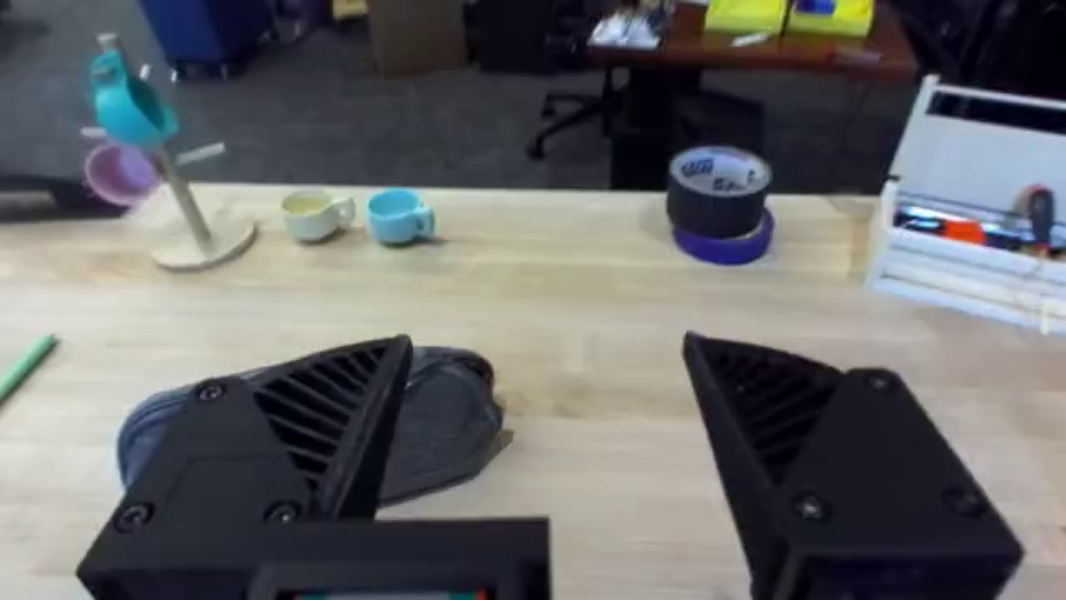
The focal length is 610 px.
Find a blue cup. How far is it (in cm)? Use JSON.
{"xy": [402, 217], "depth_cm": 59.1}
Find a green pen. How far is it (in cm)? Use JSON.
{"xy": [42, 347], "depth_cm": 51.4}
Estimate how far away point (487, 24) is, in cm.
305.9
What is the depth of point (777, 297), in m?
0.551
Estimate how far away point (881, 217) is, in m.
0.570
